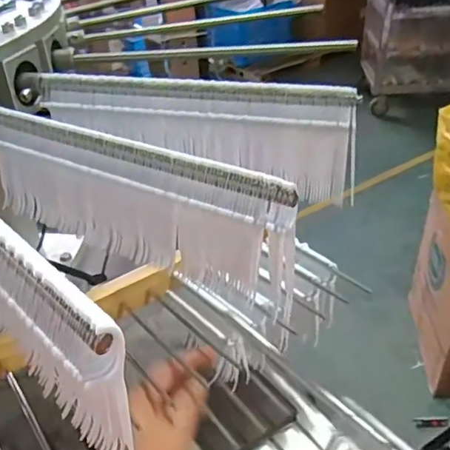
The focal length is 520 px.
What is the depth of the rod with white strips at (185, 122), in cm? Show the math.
Endpoints: (41, 106), (356, 122)
Physical size ≈ 21.0 cm
Size in pixels = √((356 − 41)² + (122 − 106)²) = 315 px
Distance = focal length × physical size ÷ size in pixels = 520 × 21.0 ÷ 315 = 34.7 cm
